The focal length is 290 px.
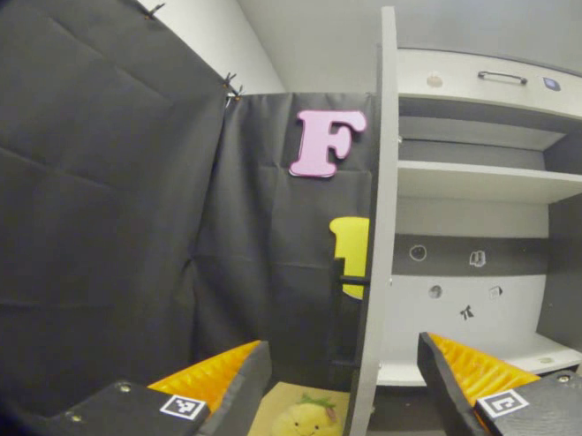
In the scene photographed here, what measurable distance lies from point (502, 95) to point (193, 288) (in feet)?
3.618

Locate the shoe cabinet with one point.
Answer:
(493,182)

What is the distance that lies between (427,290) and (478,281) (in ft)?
0.391

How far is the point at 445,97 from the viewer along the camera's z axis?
31.3 cm

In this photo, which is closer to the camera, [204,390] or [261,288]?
[204,390]

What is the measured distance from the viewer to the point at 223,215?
0.961 m

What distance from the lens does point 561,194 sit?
336 mm

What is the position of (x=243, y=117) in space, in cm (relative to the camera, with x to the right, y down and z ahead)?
(-19.1, -42.0, 99.2)

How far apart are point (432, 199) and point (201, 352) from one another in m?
1.019

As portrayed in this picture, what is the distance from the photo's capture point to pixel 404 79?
337 mm

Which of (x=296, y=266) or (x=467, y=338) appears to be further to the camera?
(x=296, y=266)

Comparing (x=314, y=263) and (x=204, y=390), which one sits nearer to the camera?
(x=204, y=390)

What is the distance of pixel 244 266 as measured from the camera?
92.2 cm

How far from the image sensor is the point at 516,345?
43.3 centimetres

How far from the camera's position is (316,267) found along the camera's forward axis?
2.631ft

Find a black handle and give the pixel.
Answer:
(342, 280)

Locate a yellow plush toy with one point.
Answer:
[307, 425]

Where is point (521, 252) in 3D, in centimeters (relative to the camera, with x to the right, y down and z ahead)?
(50.4, 10.0, 47.0)

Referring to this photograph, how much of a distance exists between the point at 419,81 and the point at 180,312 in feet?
3.573

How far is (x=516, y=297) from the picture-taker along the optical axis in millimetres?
459
